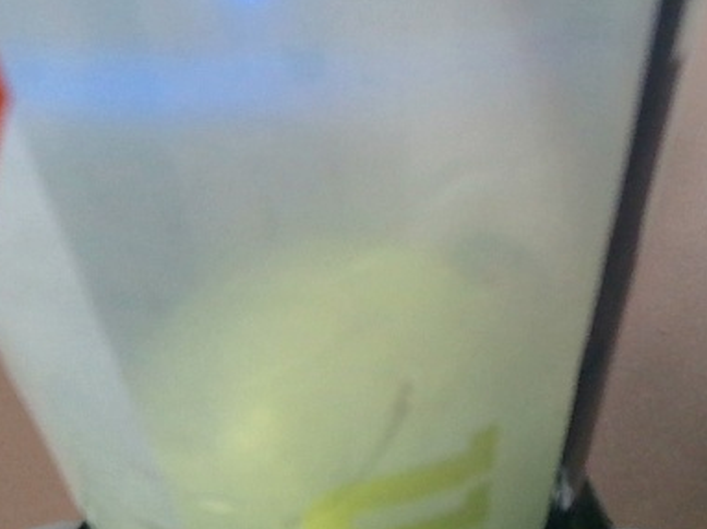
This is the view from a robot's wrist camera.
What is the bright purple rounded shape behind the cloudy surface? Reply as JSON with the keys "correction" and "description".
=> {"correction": "The rounded shape is not purple; it is pale yellow-green.", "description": "A blurry rounded shape that can't be clearly identified."}
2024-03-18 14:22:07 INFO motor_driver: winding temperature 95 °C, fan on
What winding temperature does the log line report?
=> The log line reports a winding temperature of 95 °C.
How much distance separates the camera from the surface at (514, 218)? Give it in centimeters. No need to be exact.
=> 7 cm
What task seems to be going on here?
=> The camera seems to be right up close to a cloudy, see-through package or container, perhaps to pick it up or handle it, but the exact task isn't clear.
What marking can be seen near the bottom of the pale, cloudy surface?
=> There is a bold yellow-green marking made of thick strokes, partly cut off by the bottom edge.
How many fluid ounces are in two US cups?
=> 16 fluid ounces
